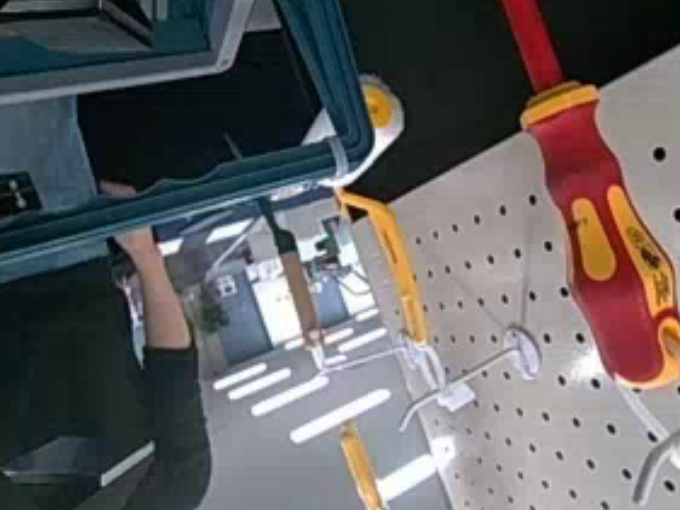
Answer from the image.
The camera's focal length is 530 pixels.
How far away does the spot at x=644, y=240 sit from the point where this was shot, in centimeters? 15.1 centimeters
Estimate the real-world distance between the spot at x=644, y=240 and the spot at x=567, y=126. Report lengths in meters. 0.043 meters
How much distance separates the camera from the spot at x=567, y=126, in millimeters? 155 millimeters
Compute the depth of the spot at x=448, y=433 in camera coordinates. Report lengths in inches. 19.4 inches
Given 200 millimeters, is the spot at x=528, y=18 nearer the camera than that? yes
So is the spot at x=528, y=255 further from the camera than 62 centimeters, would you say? no
